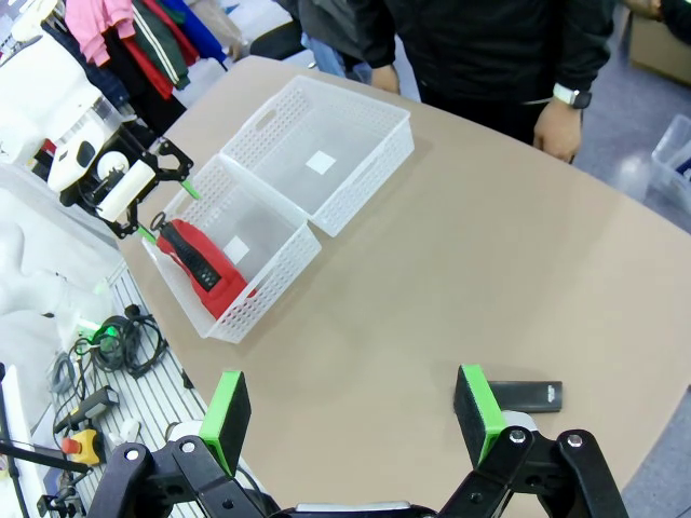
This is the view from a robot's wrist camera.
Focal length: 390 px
(1) Looking at this photo, what's the depth of the stapler seen at x=526, y=396, in cm? Leave out the unit.
Solution: 35.3
(2) Along the camera's viewing axis, how much farther is point x=653, y=161 than point x=500, y=199, in cm? Leave out the unit.
Solution: 67.8
(3) Is the distance from the camera to point x=65, y=157 smaller than the distance from the camera to point x=450, y=212? Reply YES or NO.
Solution: YES.
(4) Now determine: point x=641, y=147 or point x=51, y=137, which is farther from the camera?
Solution: point x=641, y=147
(5) distance from camera to point x=130, y=486, in cm? Leave out the unit.
Solution: 7.5
(6) Calculate the distance from the stapler seen at x=526, y=396 to point x=51, y=137. Answer in cm. Leave out the unit.
Solution: 61.0
(7) what's the real distance point x=500, y=199 to point x=641, y=147
Answer in cm. Leave out the unit.
Solution: 144.4
